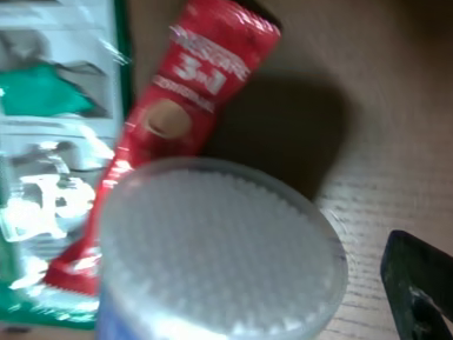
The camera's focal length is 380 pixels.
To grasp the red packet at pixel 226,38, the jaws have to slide right.
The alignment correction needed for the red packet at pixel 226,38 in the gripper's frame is 14 mm to the right and 43 mm up.
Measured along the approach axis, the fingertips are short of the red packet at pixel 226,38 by 65 mm.
